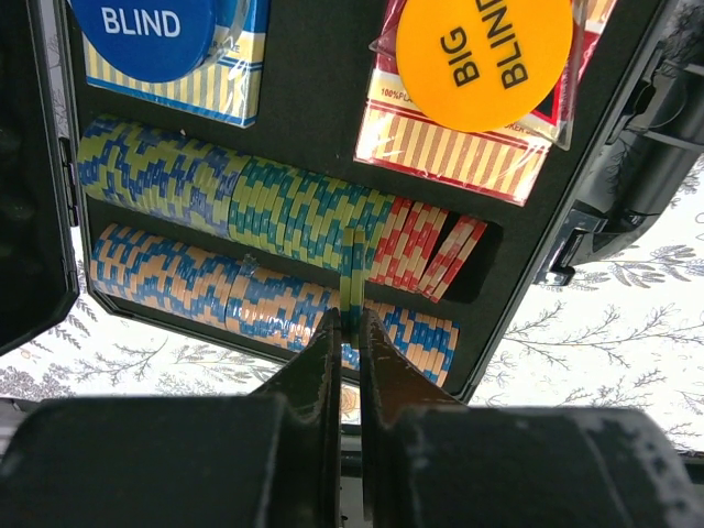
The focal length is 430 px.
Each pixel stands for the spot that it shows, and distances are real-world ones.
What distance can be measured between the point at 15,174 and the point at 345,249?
0.524ft

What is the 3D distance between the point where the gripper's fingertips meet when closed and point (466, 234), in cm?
5.8

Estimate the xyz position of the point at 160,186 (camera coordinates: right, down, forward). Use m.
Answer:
(-0.078, -0.031, 0.170)

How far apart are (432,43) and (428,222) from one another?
0.218 ft

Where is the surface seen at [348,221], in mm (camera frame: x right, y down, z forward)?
(-4, -17, 166)

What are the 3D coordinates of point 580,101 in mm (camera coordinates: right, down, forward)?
(75, -55, 144)

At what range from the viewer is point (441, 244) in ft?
0.557

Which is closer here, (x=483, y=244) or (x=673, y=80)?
(x=673, y=80)

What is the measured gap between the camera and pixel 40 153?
0.606 ft

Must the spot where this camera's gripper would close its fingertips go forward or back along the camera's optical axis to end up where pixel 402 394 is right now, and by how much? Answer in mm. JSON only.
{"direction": "back", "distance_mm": 71}

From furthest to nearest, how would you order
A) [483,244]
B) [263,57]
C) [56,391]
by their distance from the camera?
[56,391]
[483,244]
[263,57]

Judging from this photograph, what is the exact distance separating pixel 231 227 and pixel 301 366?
95 millimetres

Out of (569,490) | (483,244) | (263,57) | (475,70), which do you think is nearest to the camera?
(569,490)

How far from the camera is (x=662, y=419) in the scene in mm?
268

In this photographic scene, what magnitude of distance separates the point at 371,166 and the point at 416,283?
0.163ft

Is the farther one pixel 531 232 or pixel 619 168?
pixel 619 168

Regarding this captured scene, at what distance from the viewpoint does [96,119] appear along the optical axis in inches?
6.84

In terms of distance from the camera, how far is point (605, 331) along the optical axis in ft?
0.804

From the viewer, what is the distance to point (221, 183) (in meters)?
0.167

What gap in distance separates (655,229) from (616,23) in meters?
0.120

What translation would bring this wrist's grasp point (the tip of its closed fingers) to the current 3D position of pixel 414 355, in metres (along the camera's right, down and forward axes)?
(0.027, 0.021, 0.042)

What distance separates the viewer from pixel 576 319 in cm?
24.5

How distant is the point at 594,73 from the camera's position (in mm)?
139

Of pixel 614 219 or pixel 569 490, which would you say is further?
pixel 614 219

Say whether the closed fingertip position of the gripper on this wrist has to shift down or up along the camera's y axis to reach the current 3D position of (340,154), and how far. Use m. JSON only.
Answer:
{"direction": "up", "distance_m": 0.063}

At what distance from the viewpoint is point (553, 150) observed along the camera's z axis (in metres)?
0.153

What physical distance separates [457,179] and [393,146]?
0.085ft
